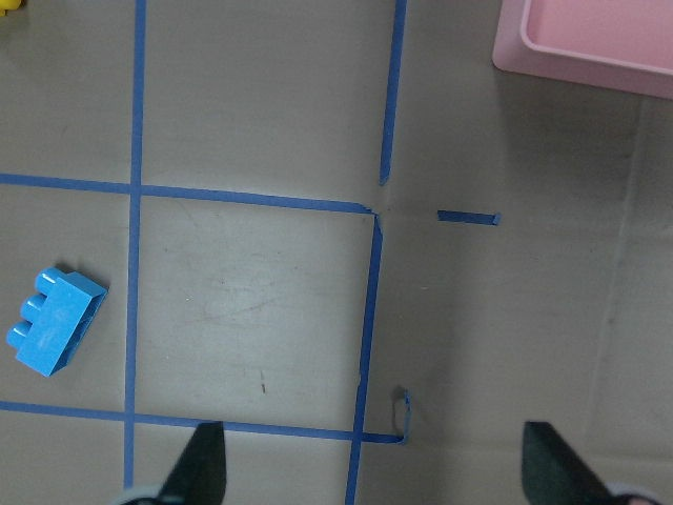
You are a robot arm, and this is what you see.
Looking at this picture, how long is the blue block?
About 4.1 inches
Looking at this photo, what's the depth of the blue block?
About 18.4 inches
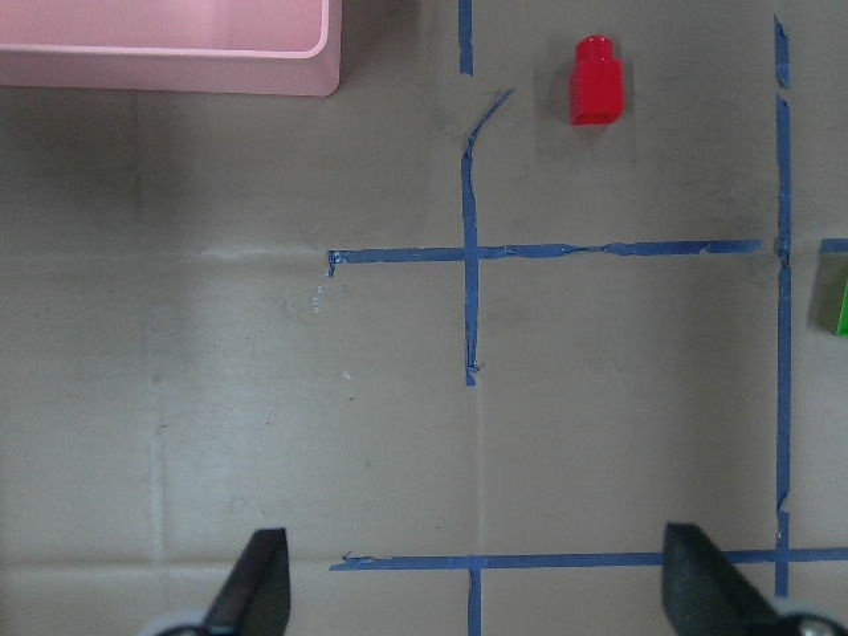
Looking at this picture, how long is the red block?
About 2.5 inches
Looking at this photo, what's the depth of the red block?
About 17.1 inches
